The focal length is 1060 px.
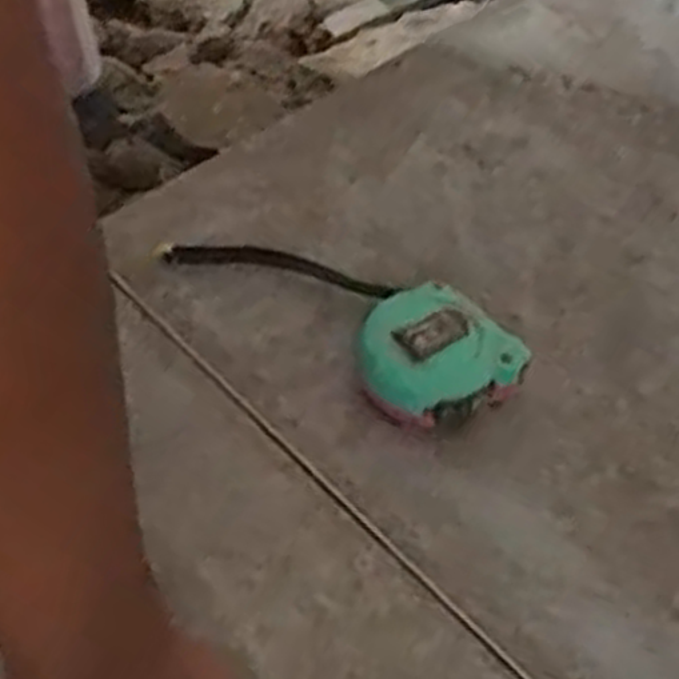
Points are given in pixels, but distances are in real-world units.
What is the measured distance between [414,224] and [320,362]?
0.346 ft

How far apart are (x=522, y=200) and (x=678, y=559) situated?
0.724ft

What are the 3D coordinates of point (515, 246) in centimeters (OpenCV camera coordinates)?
(9.4, -5.0, 56.1)

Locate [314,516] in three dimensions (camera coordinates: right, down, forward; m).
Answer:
(-0.011, 0.077, 0.462)

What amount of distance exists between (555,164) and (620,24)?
164mm

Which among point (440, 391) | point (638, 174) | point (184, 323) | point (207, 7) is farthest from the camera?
point (207, 7)

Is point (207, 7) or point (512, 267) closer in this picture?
point (512, 267)

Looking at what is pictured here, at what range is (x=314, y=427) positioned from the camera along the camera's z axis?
488 millimetres

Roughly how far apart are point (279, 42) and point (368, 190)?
1.173 ft

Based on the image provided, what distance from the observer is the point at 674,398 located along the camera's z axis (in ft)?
1.646

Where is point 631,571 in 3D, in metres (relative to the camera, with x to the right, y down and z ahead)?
(0.123, 0.097, 0.446)

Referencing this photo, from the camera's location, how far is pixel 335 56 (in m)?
0.862

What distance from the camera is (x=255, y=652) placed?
0.419 m

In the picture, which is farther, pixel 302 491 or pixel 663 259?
pixel 663 259

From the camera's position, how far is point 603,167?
1.965 feet

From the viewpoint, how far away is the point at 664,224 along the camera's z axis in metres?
0.571

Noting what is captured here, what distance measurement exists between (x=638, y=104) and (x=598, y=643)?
1.145 feet

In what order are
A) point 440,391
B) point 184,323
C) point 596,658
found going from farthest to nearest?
point 184,323 > point 440,391 > point 596,658

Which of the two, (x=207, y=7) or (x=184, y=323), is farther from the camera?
(x=207, y=7)

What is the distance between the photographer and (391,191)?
593 millimetres

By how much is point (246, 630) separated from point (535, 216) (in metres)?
0.276

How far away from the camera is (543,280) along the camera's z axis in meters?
0.542

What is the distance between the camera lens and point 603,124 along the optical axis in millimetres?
629
